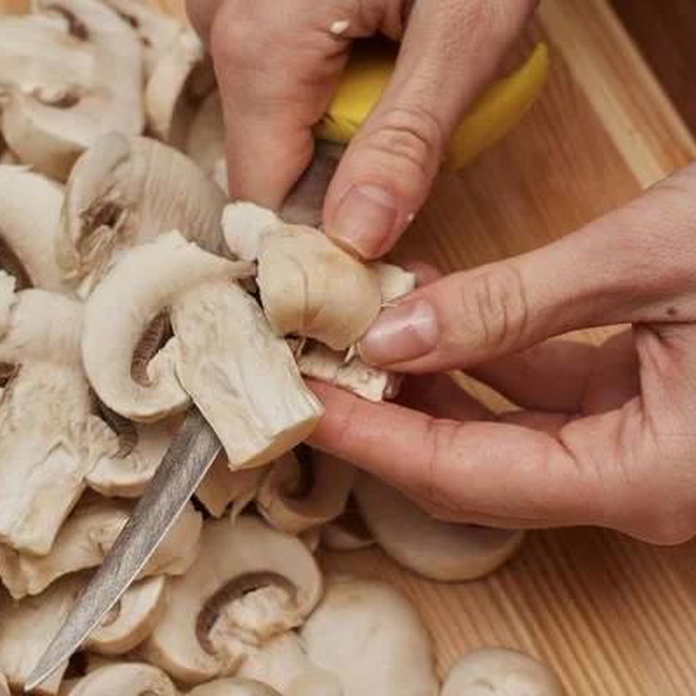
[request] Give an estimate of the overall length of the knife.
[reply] 16.9 cm.
